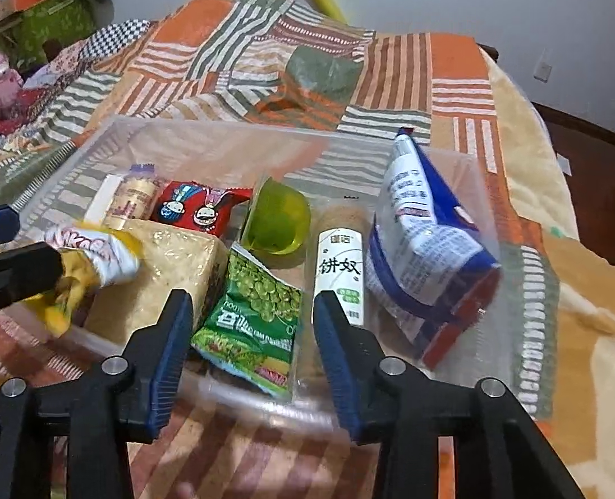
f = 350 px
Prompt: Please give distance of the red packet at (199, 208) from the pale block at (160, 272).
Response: 5.5cm.

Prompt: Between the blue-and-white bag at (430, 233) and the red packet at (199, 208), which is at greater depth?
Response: The red packet.

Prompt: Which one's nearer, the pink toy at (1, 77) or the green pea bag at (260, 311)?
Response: The green pea bag.

